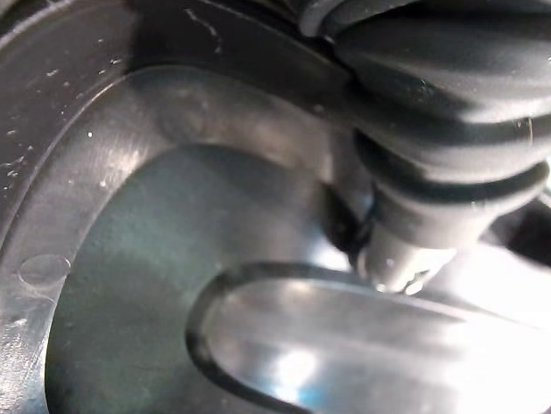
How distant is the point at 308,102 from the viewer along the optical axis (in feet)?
0.279

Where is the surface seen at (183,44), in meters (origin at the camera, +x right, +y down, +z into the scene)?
(-0.027, -0.047, 0.080)

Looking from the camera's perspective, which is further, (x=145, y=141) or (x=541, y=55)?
(x=145, y=141)

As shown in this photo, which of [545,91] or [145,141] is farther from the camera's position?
[145,141]

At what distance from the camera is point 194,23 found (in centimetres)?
7.0

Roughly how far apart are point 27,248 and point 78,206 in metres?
0.021

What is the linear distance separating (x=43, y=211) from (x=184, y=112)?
6.2 cm

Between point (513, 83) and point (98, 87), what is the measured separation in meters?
0.104

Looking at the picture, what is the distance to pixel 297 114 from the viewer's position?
0.316 feet

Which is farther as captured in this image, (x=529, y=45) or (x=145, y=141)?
(x=145, y=141)

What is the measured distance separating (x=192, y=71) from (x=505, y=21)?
0.259ft

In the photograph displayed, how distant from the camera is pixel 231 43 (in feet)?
0.231

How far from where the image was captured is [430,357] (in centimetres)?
11.9

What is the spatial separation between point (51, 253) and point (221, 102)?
8.7 cm

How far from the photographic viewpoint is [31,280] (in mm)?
101

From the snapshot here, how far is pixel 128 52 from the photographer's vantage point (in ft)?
0.269

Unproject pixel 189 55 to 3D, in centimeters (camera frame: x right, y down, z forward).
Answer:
(-2.6, -4.5, 8.2)

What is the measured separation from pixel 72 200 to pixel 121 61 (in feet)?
0.186

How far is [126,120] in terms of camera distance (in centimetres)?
9.2

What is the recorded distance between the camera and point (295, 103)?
0.293ft

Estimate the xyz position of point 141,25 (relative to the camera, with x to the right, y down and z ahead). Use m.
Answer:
(-0.036, -0.048, 0.074)
